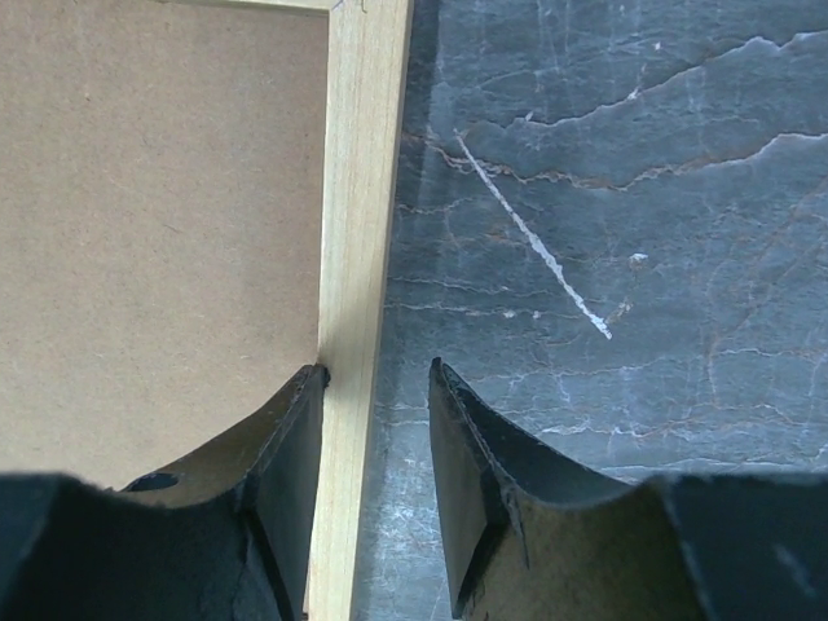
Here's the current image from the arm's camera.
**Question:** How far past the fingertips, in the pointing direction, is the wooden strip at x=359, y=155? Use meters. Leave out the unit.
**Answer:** 0.027

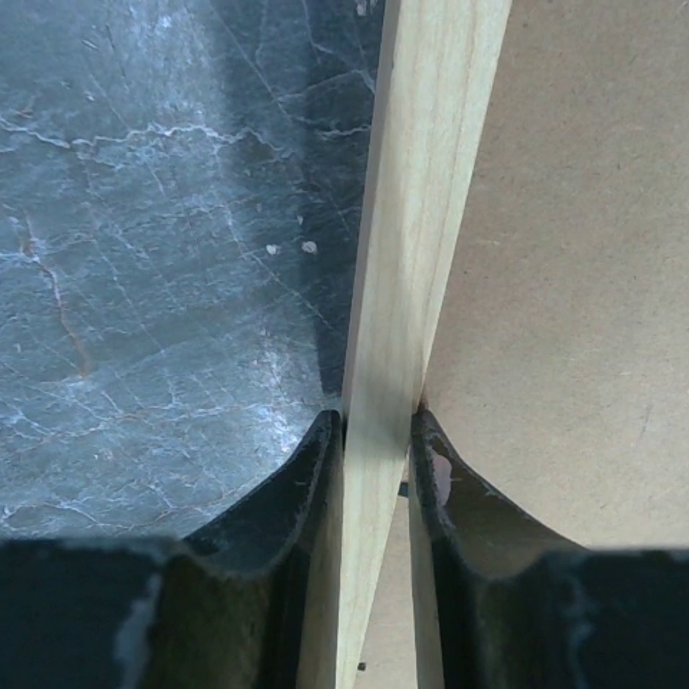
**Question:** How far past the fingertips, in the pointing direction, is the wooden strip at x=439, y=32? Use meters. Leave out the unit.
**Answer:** 0.016

